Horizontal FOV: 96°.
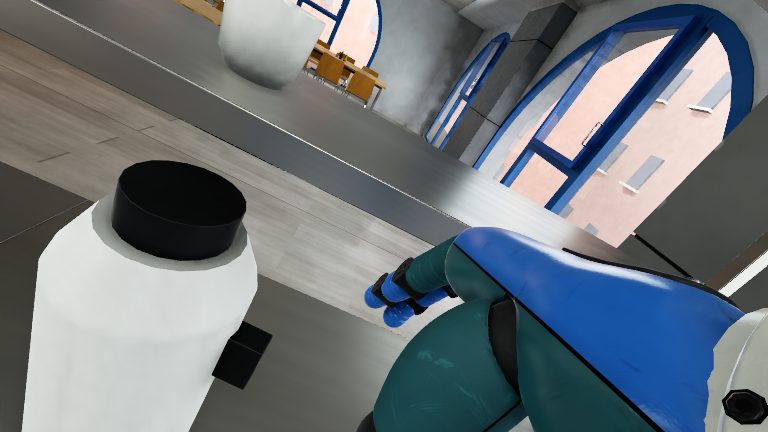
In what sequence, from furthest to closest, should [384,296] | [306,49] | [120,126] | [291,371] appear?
[120,126], [291,371], [306,49], [384,296]

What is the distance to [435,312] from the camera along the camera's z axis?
2446 mm

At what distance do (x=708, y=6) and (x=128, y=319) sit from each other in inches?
115.06

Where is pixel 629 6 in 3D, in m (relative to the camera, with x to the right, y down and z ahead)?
(1.902, -1.623, 2.688)

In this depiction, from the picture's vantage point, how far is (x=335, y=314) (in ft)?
2.102

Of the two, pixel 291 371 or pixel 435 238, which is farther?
pixel 291 371

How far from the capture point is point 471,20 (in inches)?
280.61

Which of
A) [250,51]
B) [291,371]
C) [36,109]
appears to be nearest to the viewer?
[250,51]

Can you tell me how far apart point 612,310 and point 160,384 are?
29.3 cm

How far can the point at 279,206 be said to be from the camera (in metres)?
2.574

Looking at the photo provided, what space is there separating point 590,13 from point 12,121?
4.406m

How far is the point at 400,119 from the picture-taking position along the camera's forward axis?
8138 millimetres

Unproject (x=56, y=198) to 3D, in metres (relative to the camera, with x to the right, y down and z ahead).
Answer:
(-0.515, -0.028, 0.546)

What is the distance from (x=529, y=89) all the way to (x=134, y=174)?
4103mm

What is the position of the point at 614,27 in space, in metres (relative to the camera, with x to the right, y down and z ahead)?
(1.762, -1.441, 2.652)

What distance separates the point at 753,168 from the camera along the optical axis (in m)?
1.062

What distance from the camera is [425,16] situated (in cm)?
722.0

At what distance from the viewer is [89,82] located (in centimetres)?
268.3

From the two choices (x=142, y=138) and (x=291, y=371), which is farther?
(x=142, y=138)

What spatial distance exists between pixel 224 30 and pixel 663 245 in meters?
1.465

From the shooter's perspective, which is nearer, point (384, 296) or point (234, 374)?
point (384, 296)

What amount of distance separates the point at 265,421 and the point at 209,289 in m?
0.280

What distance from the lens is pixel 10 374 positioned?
0.346 metres
